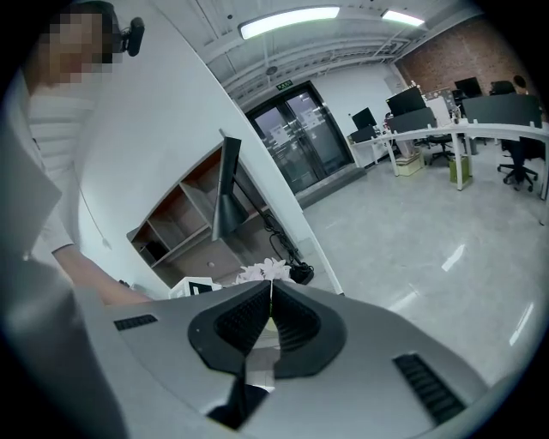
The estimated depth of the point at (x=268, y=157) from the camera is 56.1 cm.
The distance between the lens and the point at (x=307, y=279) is 42.2 cm.
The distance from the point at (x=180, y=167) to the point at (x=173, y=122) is 25.5 cm.
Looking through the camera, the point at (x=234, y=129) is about 50.8 cm away.
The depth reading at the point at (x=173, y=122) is 47.6 cm.
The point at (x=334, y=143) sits 280.9 cm from the camera.
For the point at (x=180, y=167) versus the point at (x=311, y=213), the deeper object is the point at (x=311, y=213).
